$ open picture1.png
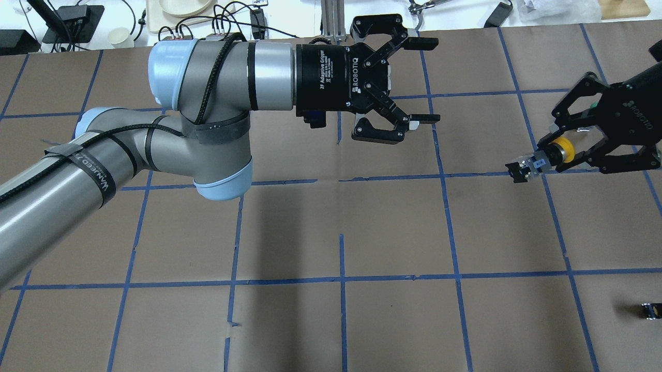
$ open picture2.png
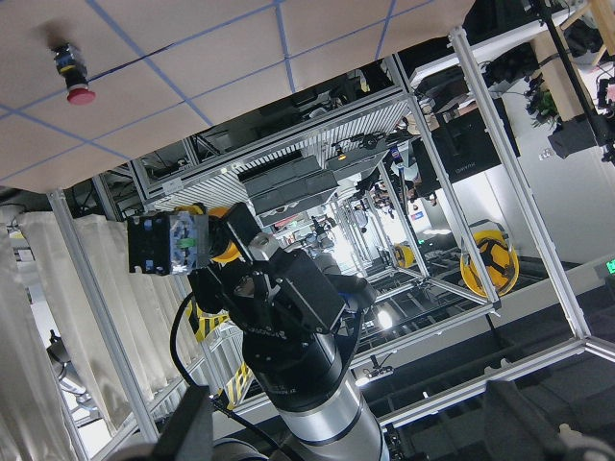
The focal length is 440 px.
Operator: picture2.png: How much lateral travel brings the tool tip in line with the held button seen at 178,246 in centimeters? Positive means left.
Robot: 11.0
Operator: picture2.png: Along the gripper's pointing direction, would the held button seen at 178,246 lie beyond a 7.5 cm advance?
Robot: Yes
